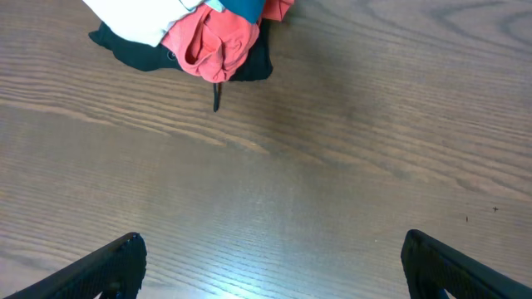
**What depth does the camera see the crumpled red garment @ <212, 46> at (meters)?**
0.289 m

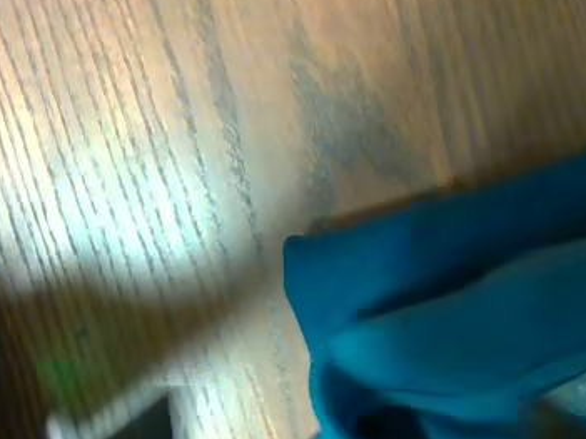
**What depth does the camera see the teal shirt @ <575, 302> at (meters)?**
0.162 m

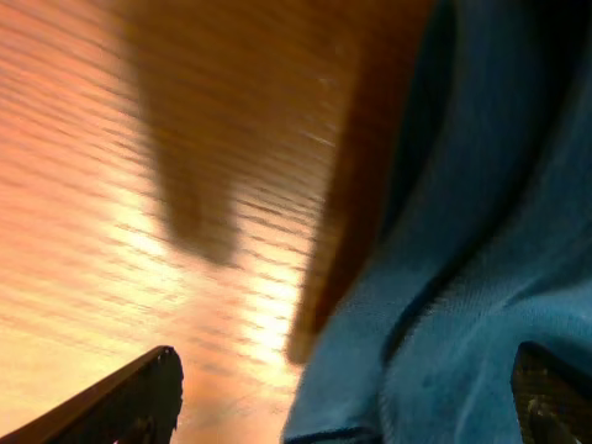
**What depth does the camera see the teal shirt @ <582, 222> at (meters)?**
0.119 m

